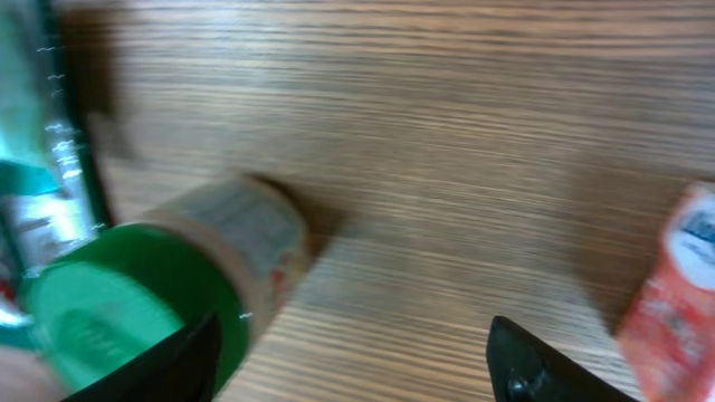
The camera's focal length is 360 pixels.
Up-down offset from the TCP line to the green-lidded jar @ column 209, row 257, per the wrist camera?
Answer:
The TCP, moving up or down in the tool frame to center on the green-lidded jar @ column 209, row 257, needs to go 0.9 centimetres up.
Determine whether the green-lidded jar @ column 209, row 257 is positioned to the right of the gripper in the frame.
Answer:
No
